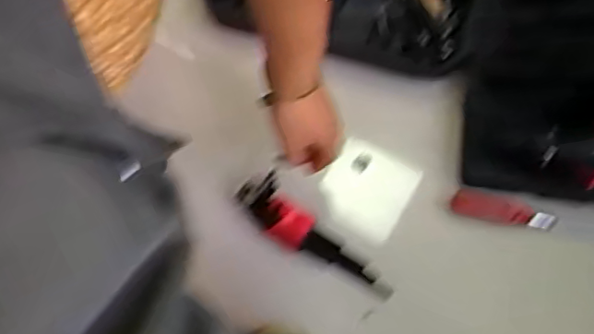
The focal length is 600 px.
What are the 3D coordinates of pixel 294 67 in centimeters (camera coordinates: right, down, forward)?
(-0.2, -7.7, 46.6)

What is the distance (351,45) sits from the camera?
732 millimetres

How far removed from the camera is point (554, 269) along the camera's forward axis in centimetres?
63.4

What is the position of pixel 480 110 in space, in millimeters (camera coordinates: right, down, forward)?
(202, -63, 667)

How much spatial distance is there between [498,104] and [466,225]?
13.8 centimetres

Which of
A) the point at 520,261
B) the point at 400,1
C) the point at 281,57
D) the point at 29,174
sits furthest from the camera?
the point at 400,1

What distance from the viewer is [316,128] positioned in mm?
517

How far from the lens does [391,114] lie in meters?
0.70

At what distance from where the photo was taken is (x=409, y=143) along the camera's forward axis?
690 mm

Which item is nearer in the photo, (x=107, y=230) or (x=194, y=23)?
(x=107, y=230)

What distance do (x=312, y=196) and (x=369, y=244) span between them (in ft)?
0.32

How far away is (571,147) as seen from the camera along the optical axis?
0.58 metres

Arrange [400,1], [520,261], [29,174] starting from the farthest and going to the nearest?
1. [400,1]
2. [520,261]
3. [29,174]

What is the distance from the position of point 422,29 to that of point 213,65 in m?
0.27

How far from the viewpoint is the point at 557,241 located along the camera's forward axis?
0.63 meters

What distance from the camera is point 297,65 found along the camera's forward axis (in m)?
0.46

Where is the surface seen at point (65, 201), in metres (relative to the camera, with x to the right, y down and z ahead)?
(-0.072, 0.011, 0.188)

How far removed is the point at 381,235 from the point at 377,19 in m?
0.27

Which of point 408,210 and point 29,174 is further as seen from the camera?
point 408,210

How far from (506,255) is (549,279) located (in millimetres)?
48

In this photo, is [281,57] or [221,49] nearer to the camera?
[281,57]

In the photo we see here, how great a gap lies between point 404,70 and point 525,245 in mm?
233

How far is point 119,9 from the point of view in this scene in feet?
1.54
